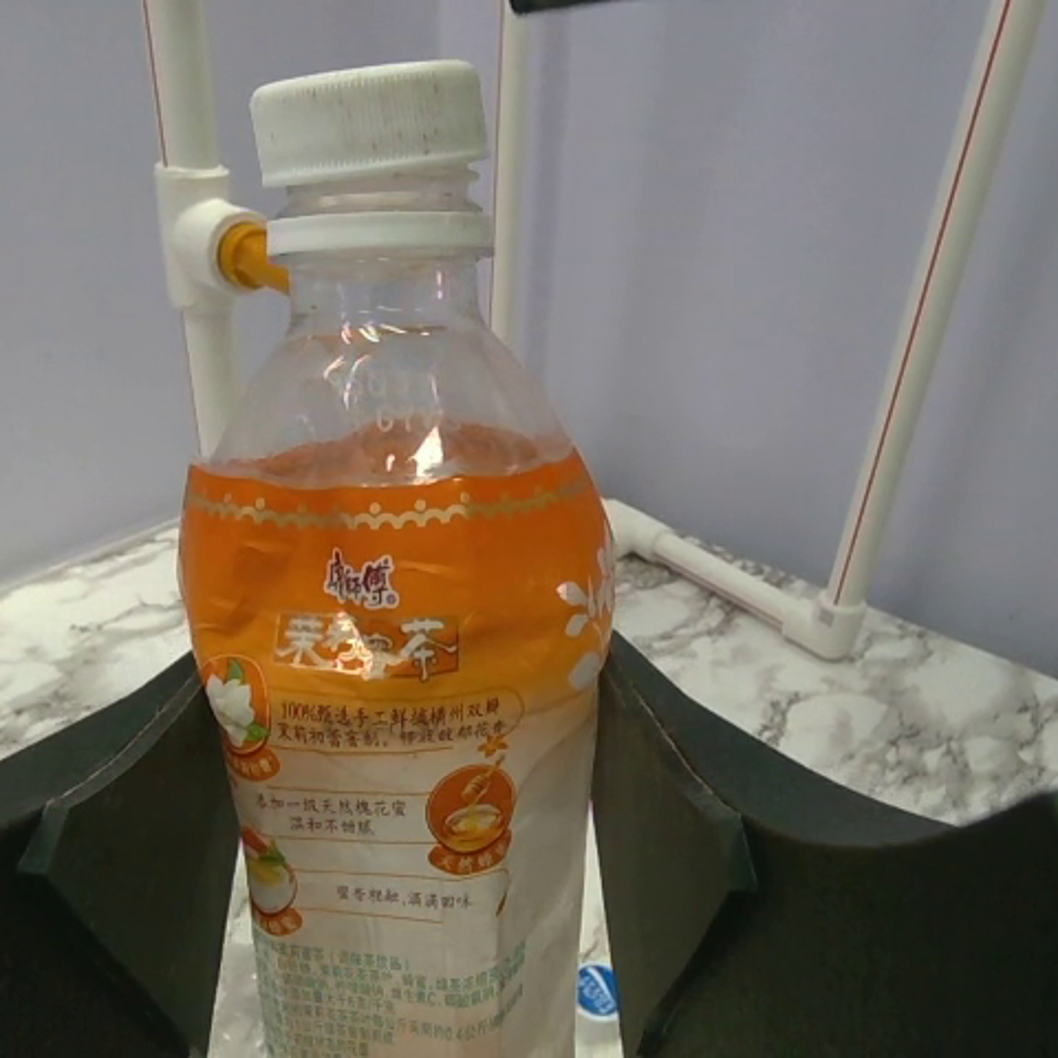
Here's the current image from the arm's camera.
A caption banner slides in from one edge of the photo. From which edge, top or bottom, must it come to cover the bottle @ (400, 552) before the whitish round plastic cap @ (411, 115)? bottom
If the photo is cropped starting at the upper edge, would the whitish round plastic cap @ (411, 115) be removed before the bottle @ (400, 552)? yes
